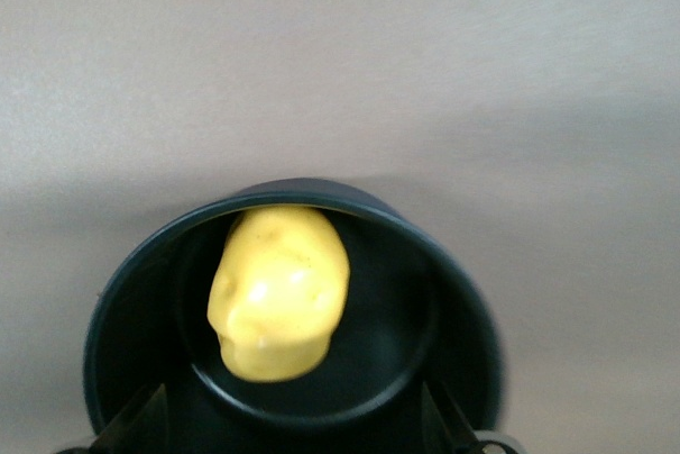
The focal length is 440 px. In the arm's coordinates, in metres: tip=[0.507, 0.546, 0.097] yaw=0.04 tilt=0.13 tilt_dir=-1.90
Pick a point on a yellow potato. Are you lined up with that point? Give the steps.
Yellow potato: pixel (279, 288)
Spot straight below the gripper: (302, 345)
Gap right in the picture ≈ -0.009 m
Gap up in the picture ≈ 0.029 m
Picture right, in the arm's axes = (cos(yaw), sin(yaw)) = (cos(0.04), sin(0.04)) = (0.999, 0.040)
Picture up, in the arm's axes = (-sin(yaw), cos(yaw)) = (-0.040, 0.999)
Move = gap right × picture right + gap up × picture up = -0.009 × (0.999, 0.040) + 0.029 × (-0.040, 0.999) = (-0.010, 0.029) m
Goal = tip + move = (0.507, 0.546) + (-0.010, 0.029) = (0.497, 0.575) m
Length of the move = √((-0.010)² + 0.029²) = 0.031 m
Lined up (within 0.02 m)? 0.031 ≥ 0.02, so no
